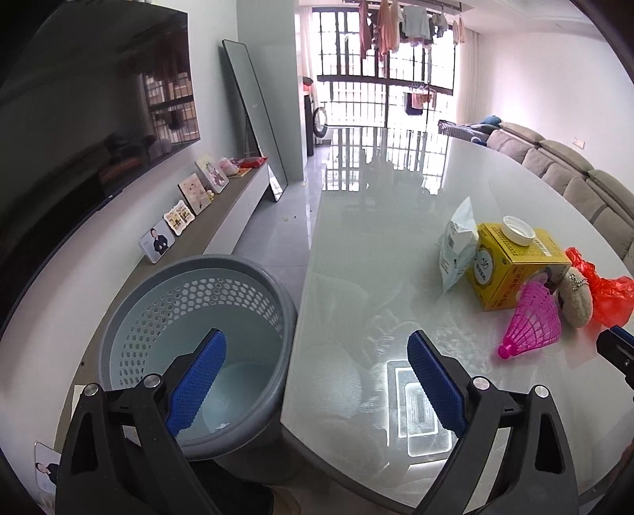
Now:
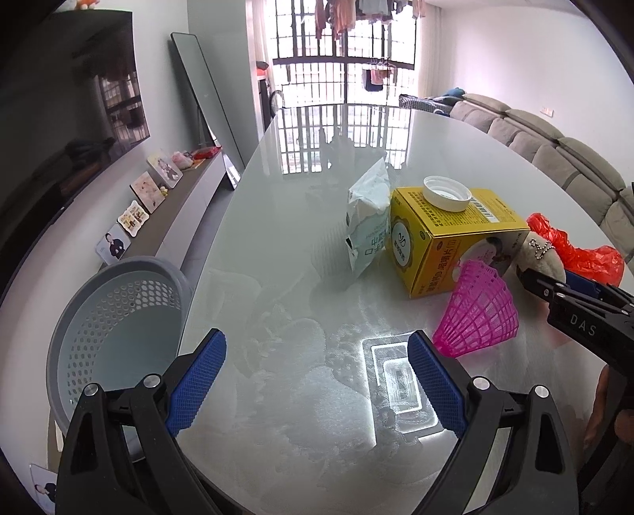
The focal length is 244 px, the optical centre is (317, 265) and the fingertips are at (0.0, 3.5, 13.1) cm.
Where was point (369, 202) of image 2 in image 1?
[474, 234]
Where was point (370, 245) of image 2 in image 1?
[463, 266]
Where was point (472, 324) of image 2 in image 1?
[531, 329]
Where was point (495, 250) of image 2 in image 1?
[547, 277]
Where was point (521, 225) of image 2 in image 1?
[565, 259]
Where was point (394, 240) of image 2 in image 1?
[476, 263]
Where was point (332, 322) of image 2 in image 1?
[430, 325]
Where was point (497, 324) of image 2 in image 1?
[547, 330]
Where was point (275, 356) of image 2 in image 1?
[389, 351]
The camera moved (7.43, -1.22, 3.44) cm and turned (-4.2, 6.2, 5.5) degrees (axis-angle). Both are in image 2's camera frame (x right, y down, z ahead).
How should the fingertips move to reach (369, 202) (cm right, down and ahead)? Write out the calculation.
Same point in image 1: (474, 234)
Lens distortion: too large to triangulate
Depth by eye: about 16.5 cm
Right of the camera: about 3.7 cm
Down from the camera: about -4.4 cm
From the fingertips = (right, down, depth) - fingertips = (3.7, -4.4, 16.5) - (0.0, 3.5, 13.1) = (3.7, -7.9, 3.4) cm
If I closed now, would that point be between the fingertips? no
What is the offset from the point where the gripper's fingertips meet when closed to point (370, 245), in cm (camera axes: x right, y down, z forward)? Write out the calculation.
Same point in image 1: (463, 266)
Lens distortion: too large to triangulate
Depth by eye: about 18.6 cm
Right of the camera: about 4.2 cm
Down from the camera: about -1.6 cm
From the fingertips = (right, down, depth) - fingertips = (4.2, -1.6, 18.6) - (0.0, 3.5, 13.1) = (4.2, -5.1, 5.5) cm
If I closed now, would that point be between the fingertips? no
